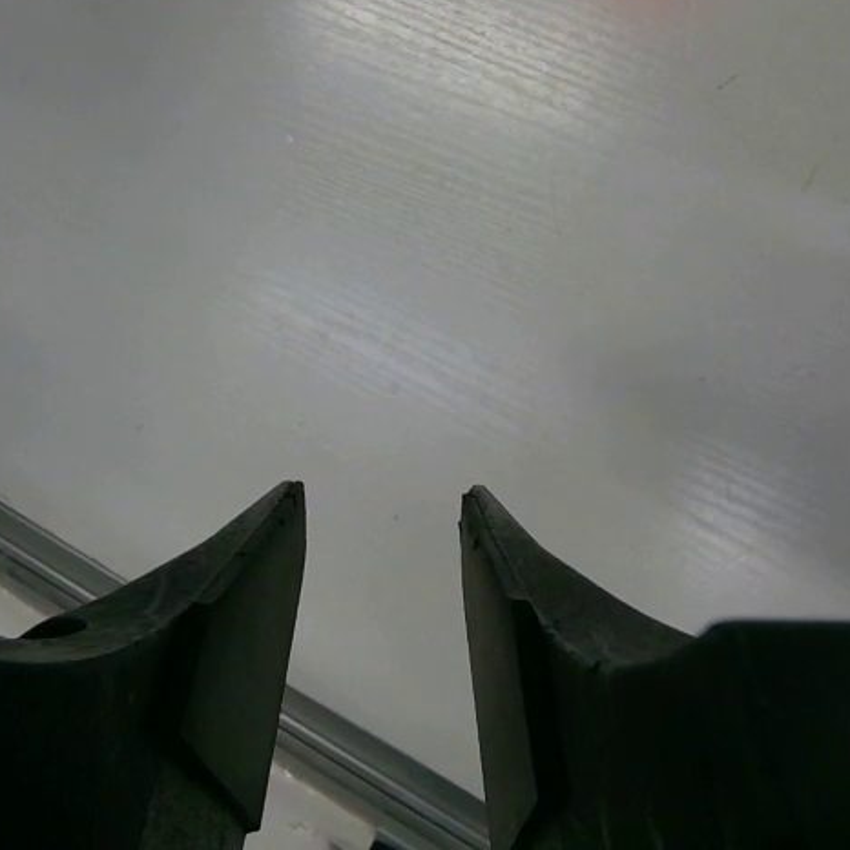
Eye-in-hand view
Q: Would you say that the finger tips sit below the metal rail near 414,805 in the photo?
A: No.
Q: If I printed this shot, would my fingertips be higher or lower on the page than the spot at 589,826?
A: Higher.
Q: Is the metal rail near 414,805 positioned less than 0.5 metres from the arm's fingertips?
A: Yes.
